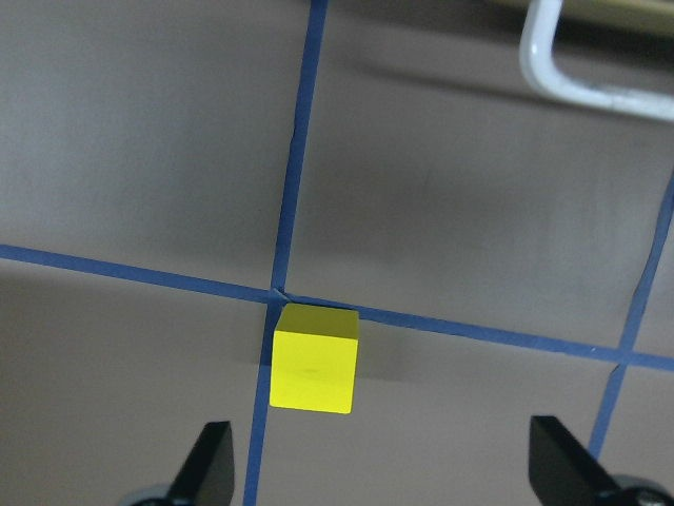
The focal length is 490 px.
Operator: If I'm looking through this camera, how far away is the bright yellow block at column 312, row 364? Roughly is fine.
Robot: 29 cm
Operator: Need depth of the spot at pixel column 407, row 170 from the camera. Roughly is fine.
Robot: 30 cm
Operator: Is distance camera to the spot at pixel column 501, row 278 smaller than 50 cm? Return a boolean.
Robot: true
